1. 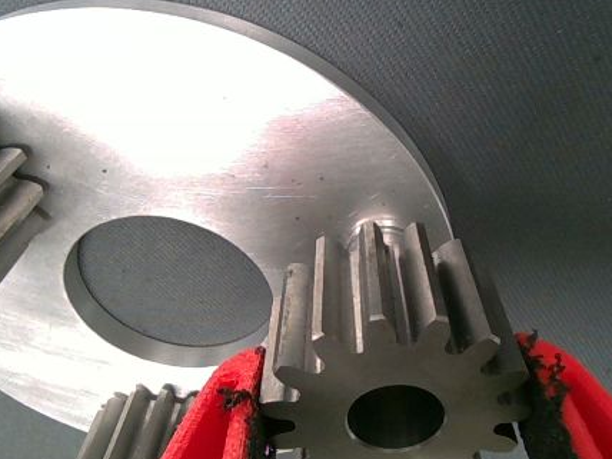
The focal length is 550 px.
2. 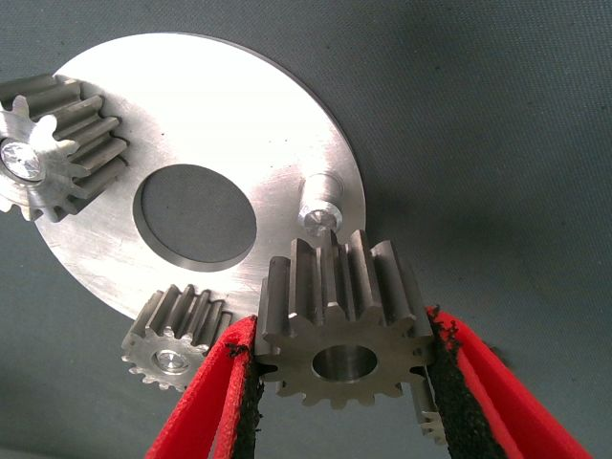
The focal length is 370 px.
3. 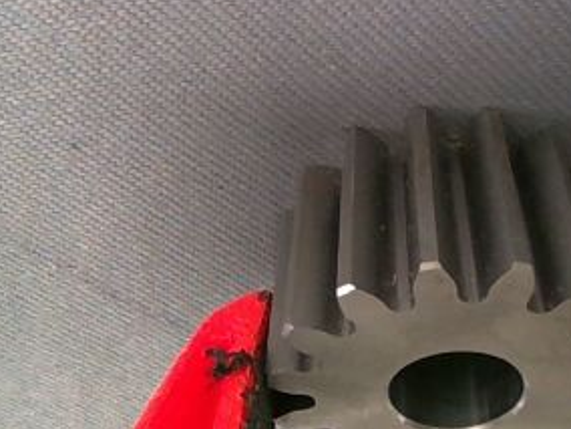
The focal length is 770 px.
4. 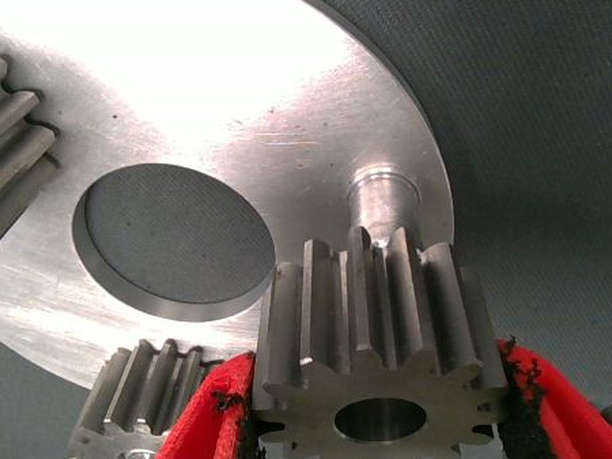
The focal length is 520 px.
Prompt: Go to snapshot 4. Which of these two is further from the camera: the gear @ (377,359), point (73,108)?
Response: point (73,108)

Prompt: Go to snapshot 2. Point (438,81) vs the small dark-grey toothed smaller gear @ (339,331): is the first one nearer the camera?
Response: no

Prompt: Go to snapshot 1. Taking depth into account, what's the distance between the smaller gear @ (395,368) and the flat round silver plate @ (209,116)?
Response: around 59 mm

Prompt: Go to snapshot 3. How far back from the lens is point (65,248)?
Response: around 114 mm

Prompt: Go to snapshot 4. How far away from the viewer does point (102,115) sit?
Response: around 112 mm

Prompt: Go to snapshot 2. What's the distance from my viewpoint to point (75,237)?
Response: around 157 mm

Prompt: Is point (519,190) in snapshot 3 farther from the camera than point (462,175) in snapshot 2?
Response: no

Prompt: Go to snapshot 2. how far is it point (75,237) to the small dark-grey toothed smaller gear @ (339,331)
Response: around 135 mm

